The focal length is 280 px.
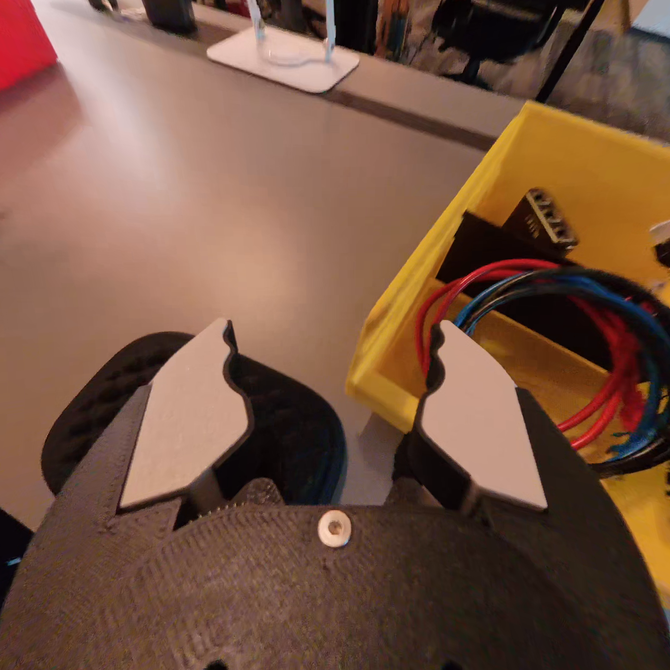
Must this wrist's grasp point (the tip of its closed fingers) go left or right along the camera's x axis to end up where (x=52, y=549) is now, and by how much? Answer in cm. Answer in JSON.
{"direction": "left", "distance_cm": 5.0}

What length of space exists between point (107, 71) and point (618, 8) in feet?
17.257

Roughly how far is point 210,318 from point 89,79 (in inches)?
18.51

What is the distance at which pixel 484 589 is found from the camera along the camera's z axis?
0.043 meters

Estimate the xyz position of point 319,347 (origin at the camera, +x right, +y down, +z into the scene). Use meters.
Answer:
(-0.013, 0.011, 0.237)

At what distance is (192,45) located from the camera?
19.19 inches

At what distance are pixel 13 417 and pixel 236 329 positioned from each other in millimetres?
160

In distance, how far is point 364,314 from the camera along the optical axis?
25.6cm

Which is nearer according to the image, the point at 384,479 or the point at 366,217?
the point at 384,479

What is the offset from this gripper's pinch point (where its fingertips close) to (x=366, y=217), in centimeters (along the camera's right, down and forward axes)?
(3.5, -12.4, 17.2)

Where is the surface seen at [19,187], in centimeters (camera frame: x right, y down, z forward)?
(-33.7, -15.8, 30.0)

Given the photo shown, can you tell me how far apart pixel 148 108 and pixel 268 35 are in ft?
0.965

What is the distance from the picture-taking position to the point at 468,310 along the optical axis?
0.204m

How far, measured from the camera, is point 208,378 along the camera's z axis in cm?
8.8

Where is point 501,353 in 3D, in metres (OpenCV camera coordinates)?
(0.143, 0.016, 0.242)

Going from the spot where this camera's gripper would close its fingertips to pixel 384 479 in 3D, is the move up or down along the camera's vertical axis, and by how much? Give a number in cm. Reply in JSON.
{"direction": "down", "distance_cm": 10.8}

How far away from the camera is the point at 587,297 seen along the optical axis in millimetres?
183

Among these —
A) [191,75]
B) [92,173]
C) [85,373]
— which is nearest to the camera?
[85,373]

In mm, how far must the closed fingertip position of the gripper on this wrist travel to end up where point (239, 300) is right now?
141

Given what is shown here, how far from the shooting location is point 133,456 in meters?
0.065

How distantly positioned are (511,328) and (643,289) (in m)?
0.092

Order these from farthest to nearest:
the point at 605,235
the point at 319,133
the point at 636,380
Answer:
1. the point at 319,133
2. the point at 605,235
3. the point at 636,380

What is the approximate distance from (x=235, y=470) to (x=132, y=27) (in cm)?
80.5

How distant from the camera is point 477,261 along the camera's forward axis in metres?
0.230

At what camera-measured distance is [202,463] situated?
6.4cm

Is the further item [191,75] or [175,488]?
[191,75]
